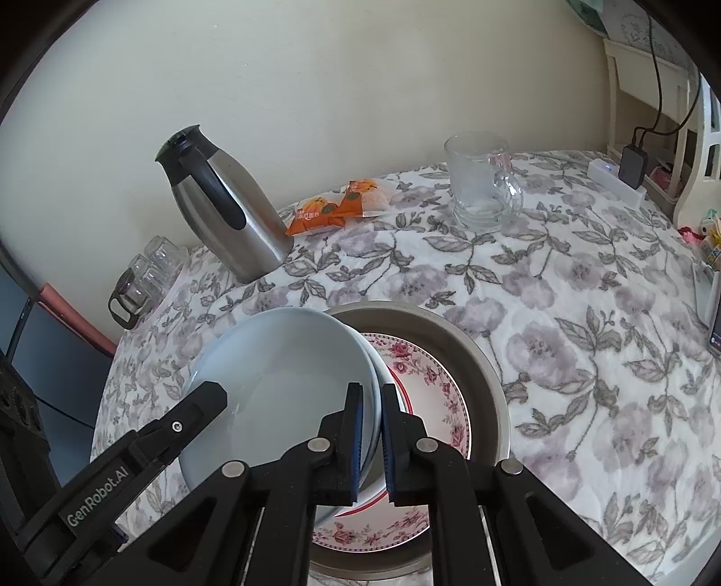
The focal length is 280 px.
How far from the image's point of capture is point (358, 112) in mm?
404

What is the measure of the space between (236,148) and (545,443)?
0.67 metres

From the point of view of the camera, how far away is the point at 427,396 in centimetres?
21.2

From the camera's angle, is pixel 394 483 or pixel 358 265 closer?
pixel 394 483

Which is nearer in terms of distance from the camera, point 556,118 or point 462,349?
point 462,349

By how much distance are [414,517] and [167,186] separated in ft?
2.49

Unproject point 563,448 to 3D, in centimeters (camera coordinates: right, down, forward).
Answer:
(16.9, 11.1, 17.3)

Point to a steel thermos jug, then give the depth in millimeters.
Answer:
[225, 212], 290 millimeters

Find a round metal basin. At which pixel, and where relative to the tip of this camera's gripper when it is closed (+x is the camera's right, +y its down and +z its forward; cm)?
[478, 361], offset (8.1, -0.5, 6.0)

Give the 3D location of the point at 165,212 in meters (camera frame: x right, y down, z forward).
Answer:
(-0.519, -0.275, 0.541)

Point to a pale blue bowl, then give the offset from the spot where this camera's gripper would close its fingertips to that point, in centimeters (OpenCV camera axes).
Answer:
(280, 383), offset (-5.1, 0.2, 2.5)

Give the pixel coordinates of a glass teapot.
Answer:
(144, 280)

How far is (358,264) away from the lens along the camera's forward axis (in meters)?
0.37

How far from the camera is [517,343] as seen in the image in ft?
0.79

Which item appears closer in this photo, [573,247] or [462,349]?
[462,349]

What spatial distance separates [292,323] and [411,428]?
8.7cm

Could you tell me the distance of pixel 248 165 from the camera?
0.48 m

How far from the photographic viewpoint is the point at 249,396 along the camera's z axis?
0.15 metres

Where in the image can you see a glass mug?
(482, 185)

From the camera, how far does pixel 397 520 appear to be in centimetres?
16.3

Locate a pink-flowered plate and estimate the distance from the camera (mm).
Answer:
(433,383), 207 mm

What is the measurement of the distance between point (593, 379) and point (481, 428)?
5.42 inches

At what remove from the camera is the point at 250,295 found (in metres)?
0.41
